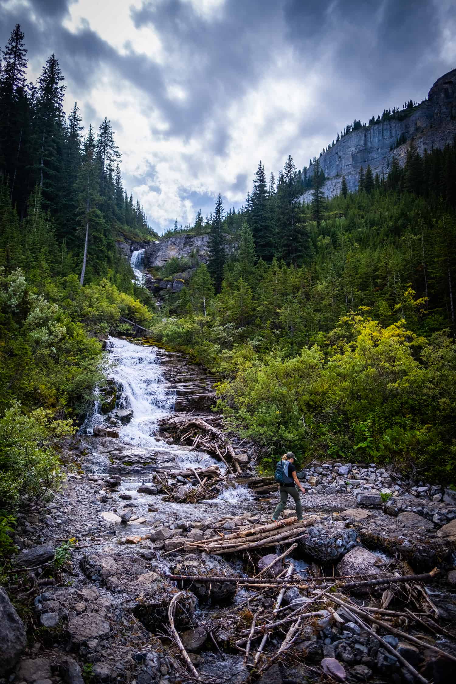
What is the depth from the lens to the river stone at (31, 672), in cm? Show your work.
Edge pixels: (15, 671), (51, 671)
True size across the view ≈ 37.9 cm
Apparent size = 51 − 15 = 36 px
Focal length ≈ 310 px
Depth = focal length × true size / apparent size = 310 × 37.9 / 36 = 326.4 cm
